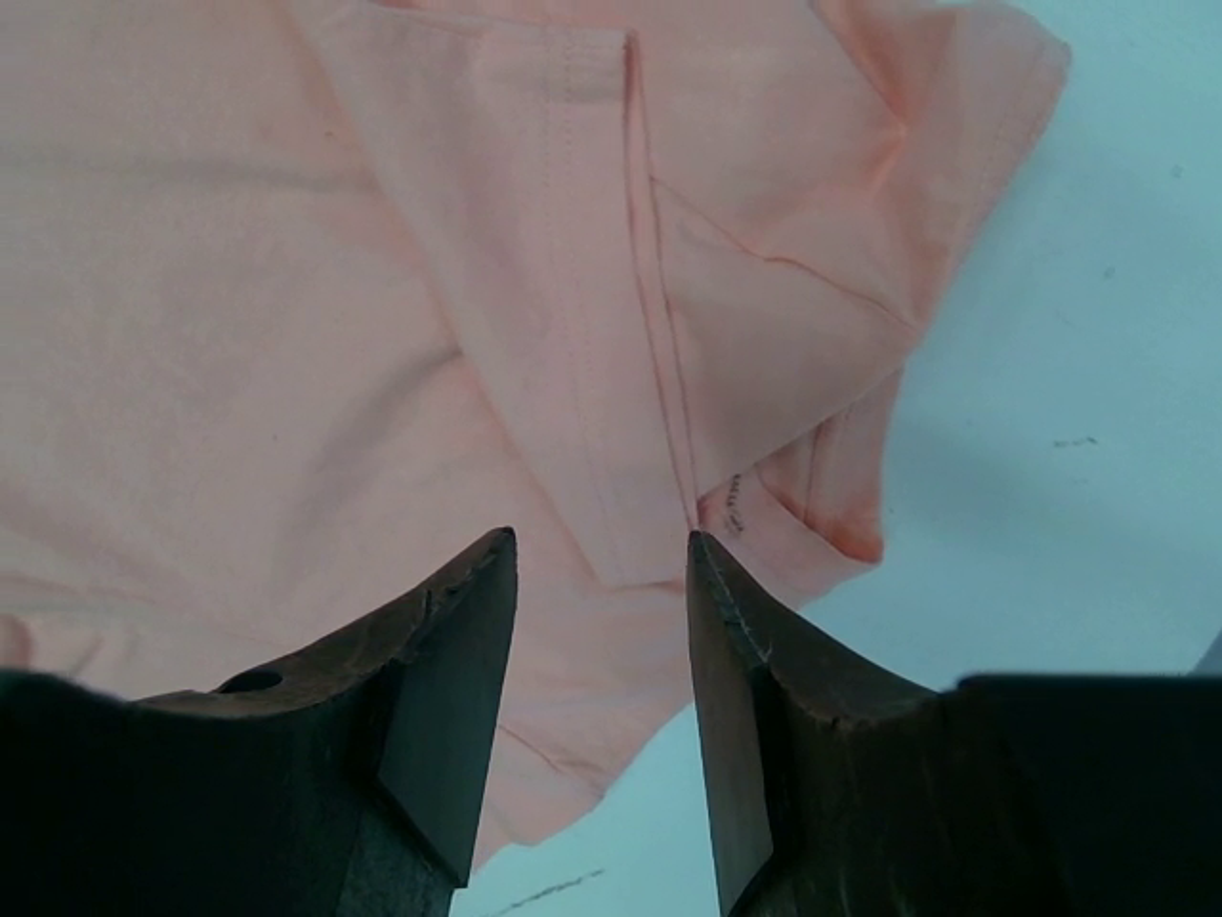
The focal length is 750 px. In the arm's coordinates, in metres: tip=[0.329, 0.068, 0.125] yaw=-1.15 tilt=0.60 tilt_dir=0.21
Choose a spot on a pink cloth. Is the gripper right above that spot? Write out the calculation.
Pink cloth: pixel (379, 281)
Where the gripper would land: (571, 423)
Offset right in the picture ≈ -0.057 m
Offset up in the picture ≈ 0.045 m
Picture right, in the arm's axes = (cos(yaw), sin(yaw)) = (cos(-1.15), sin(-1.15)) = (0.408, -0.913)
Picture up, in the arm's axes = (-sin(yaw), cos(yaw)) = (0.913, 0.408)
Move = offset right * picture right + offset up * picture up = -0.057 * (0.408, -0.913) + 0.045 * (0.913, 0.408) = (0.018, 0.070) m
Goal = tip + move = (0.329, 0.068) + (0.018, 0.070) = (0.347, 0.138) m
Distance to move = sqrt(0.018^2 + 0.070^2) = 0.072 m
Lined up (within 0.02 m)? 0.072 >= 0.02, so no
